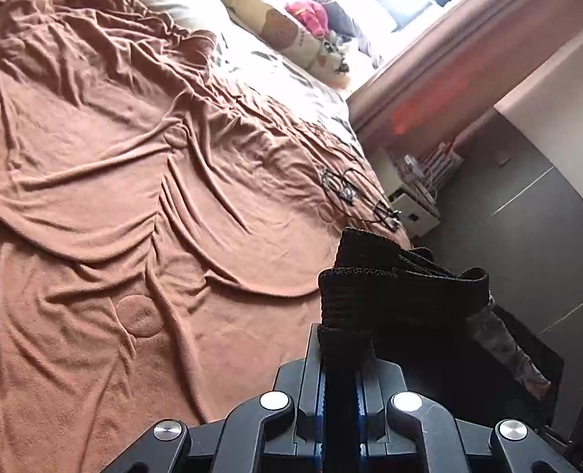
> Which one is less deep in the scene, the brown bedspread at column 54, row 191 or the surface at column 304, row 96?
the brown bedspread at column 54, row 191
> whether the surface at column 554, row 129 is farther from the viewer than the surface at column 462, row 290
yep
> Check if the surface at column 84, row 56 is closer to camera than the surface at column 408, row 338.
nope
